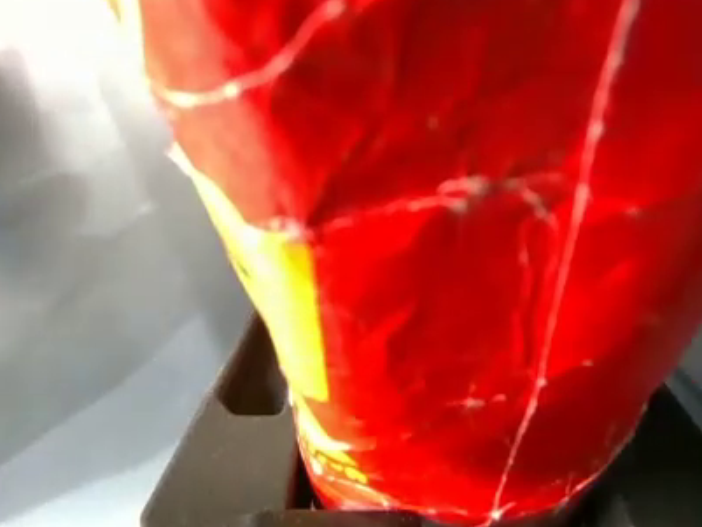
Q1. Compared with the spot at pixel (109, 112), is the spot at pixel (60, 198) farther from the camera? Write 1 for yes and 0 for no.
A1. 0

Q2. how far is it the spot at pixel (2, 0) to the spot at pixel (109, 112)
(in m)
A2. Roughly 0.203m.

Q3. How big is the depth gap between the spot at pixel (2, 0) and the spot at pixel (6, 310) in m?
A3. Roughly 0.205m.

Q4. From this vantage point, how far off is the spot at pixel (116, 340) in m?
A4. Roughly 0.284m.

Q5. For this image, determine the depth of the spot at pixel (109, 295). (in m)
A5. Roughly 0.303m.

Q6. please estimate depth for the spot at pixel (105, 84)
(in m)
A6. Roughly 0.436m.

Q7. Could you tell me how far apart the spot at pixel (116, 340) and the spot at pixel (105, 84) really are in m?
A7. Roughly 0.240m.

